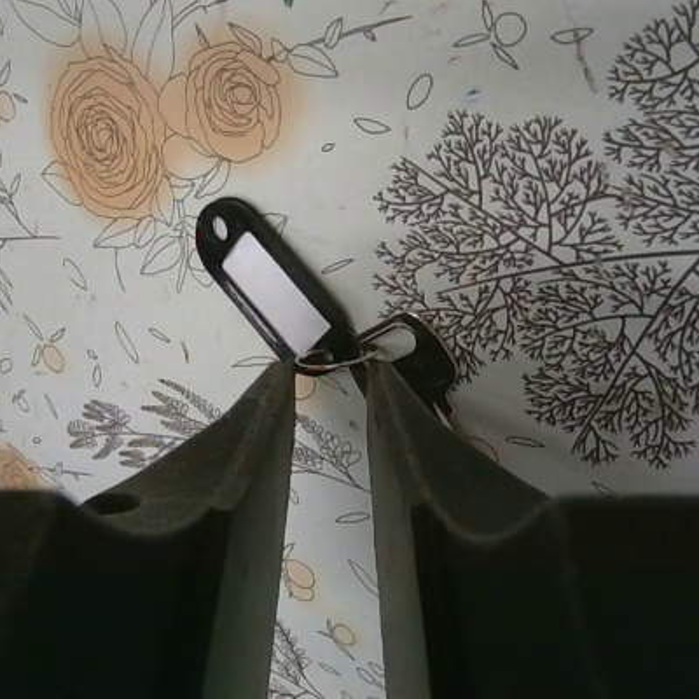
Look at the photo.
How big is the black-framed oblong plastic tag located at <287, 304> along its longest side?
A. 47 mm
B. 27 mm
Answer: A.
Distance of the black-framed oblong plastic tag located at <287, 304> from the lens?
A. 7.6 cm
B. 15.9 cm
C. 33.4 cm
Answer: B.
